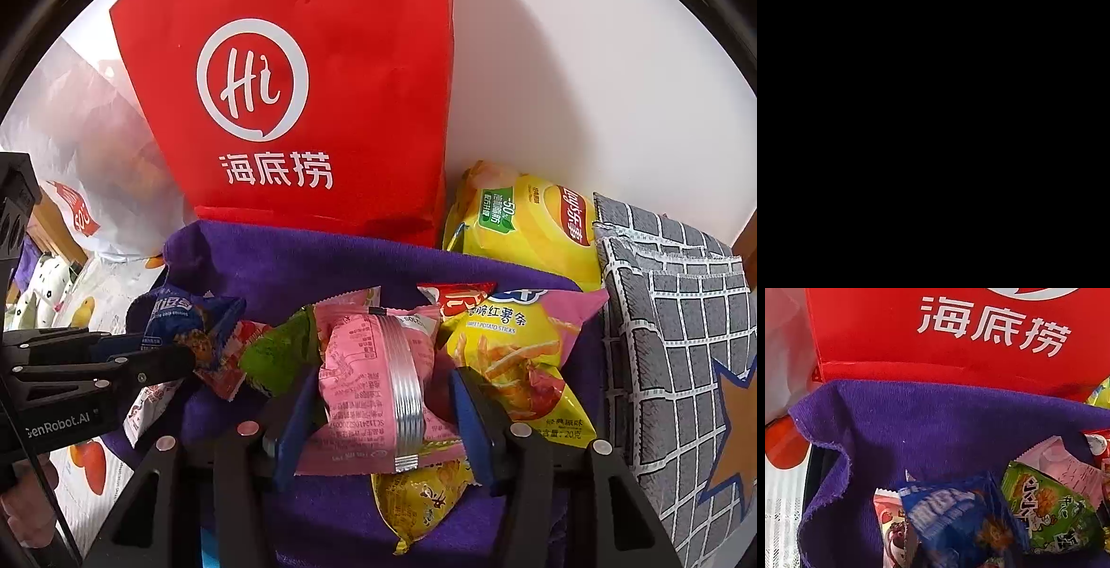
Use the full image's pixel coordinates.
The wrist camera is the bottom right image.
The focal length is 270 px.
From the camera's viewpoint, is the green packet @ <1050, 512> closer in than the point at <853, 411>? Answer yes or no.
yes
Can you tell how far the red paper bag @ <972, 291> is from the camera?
14 cm
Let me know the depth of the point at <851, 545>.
14 cm
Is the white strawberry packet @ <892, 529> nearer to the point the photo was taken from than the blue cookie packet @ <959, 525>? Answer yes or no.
no
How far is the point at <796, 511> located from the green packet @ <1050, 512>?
16 cm
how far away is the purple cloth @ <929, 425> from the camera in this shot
20 cm
